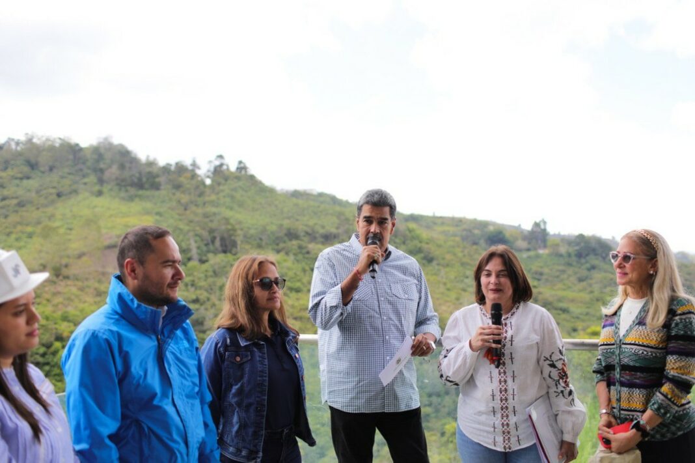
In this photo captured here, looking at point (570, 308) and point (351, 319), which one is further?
point (570, 308)

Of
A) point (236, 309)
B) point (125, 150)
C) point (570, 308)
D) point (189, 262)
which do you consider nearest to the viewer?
point (236, 309)

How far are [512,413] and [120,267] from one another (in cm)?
196

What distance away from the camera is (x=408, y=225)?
749 inches

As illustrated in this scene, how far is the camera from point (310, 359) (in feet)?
12.2

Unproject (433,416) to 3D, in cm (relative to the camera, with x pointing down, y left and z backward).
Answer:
(116, -54, -355)

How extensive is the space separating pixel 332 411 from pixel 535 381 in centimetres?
109

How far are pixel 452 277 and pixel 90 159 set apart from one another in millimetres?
13857

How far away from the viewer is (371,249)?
2.92m

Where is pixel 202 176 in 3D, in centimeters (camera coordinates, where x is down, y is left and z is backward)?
(-211, 554, -2170)

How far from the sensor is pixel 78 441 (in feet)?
6.37

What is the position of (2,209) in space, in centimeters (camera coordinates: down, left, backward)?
(-73, 1139, -1877)

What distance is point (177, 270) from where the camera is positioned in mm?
2320

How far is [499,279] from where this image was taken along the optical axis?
297cm

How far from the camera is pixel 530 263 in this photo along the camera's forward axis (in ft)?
53.7

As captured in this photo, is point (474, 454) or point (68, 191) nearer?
point (474, 454)

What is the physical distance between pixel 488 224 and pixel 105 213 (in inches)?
523

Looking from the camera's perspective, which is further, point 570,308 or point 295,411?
point 570,308

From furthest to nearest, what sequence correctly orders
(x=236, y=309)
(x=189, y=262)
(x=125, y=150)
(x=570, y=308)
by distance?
(x=125, y=150) → (x=189, y=262) → (x=570, y=308) → (x=236, y=309)

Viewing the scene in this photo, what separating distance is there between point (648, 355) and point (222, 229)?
17.7 m

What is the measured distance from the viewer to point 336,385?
3.07m

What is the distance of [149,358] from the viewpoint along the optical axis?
85.6 inches

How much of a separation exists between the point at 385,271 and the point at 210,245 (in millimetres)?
16607
